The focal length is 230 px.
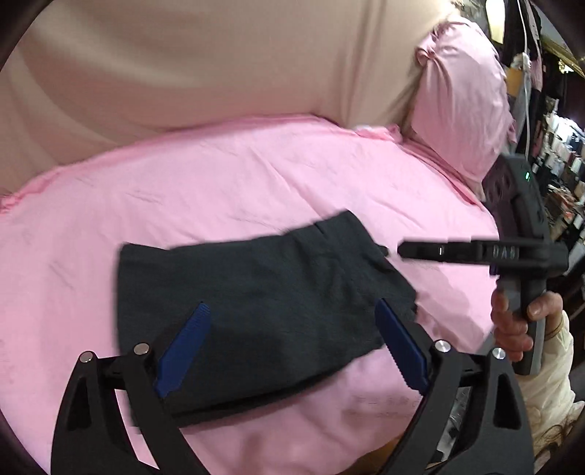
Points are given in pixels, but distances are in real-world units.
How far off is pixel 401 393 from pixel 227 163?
19.18 inches

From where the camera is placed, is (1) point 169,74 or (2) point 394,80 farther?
(2) point 394,80

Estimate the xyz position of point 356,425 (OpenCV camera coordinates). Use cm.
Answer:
(6.1, 17.5, 15.0)

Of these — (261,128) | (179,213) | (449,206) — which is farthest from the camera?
(261,128)

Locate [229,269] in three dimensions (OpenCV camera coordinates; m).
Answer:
(-0.073, 0.034, 0.254)

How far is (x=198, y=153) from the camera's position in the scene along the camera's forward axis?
462 millimetres

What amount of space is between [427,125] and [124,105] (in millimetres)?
833

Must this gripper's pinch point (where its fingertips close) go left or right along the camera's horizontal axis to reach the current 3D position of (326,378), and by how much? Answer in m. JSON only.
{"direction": "right", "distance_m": 0.034}

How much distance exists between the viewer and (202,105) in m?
0.438

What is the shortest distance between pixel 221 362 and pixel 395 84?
765 millimetres

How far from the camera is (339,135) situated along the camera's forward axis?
584 millimetres

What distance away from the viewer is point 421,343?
0.069m

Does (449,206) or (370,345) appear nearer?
(370,345)

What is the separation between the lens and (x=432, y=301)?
0.257 meters

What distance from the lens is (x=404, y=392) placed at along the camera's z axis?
0.173 meters

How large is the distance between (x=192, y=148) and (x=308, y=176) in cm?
29.6

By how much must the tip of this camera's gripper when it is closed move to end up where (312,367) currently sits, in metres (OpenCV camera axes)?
(0.019, 0.083, 0.053)

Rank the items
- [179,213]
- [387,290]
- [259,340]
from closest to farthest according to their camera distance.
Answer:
[259,340] < [387,290] < [179,213]

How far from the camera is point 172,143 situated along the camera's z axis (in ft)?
1.570

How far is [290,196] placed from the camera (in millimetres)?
378

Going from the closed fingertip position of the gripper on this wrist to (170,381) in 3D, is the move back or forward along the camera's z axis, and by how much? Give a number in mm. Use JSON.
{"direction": "back", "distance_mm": 69}

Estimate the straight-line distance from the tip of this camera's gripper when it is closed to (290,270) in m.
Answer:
0.125

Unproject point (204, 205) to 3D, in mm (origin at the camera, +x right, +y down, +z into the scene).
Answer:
(-143, -56, 344)

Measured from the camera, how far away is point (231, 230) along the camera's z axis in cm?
31.1

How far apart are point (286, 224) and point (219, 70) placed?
37.9 cm

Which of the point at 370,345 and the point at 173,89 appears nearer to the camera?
the point at 370,345

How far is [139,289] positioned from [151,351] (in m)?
0.211
